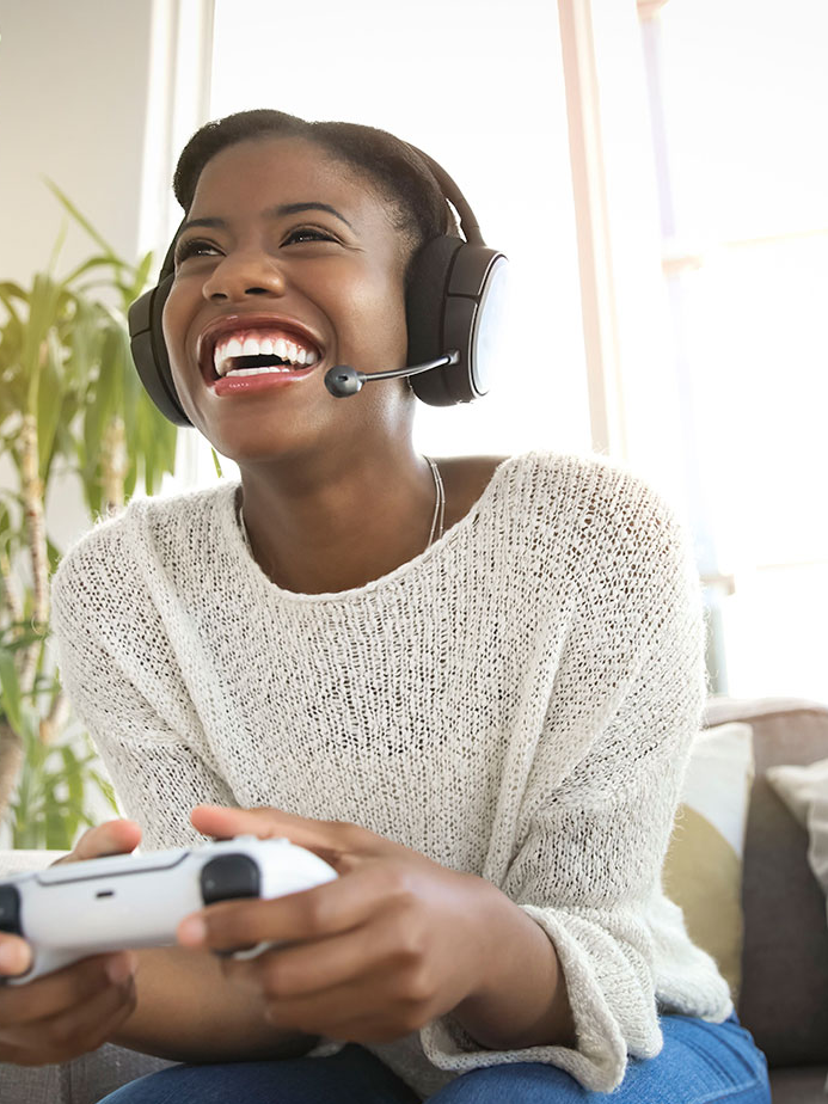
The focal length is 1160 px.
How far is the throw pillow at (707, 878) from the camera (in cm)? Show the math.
Opposite edges: (749, 724), (733, 1000)
True size ~ 29.3 cm
Apparent size = sqrt((749 - 733)**2 + (1000 - 724)**2) = 276 px
Distance = focal length * true size / apparent size = 1160 * 29.3 / 276 = 123.1 cm
